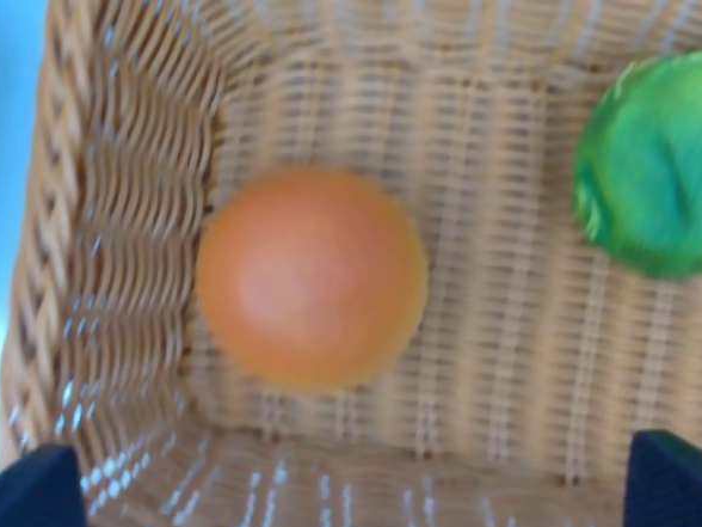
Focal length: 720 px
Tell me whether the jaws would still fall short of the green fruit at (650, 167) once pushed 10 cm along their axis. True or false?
false

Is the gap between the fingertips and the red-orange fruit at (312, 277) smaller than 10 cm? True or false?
true

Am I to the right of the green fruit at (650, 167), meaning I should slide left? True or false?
false

